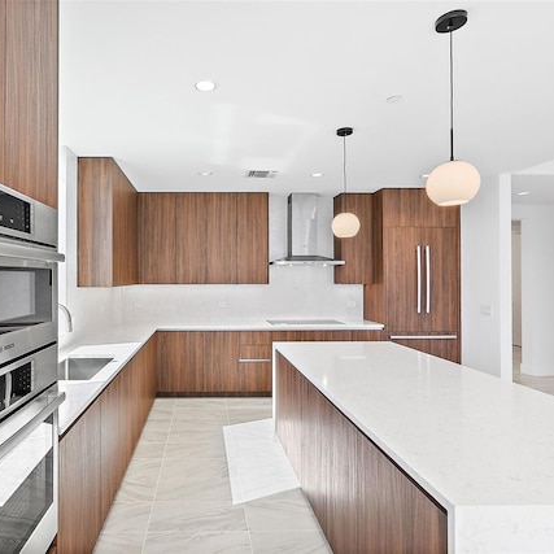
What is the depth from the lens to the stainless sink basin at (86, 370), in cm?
314.1
